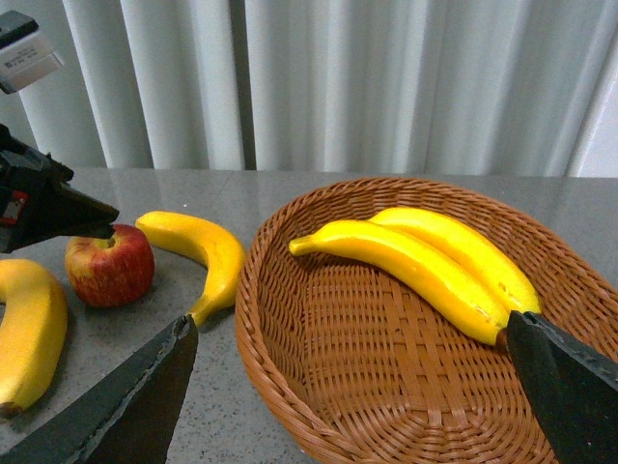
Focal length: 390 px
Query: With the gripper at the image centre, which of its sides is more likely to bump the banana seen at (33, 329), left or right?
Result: left
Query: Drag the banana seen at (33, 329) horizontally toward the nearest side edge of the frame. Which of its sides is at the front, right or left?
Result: left
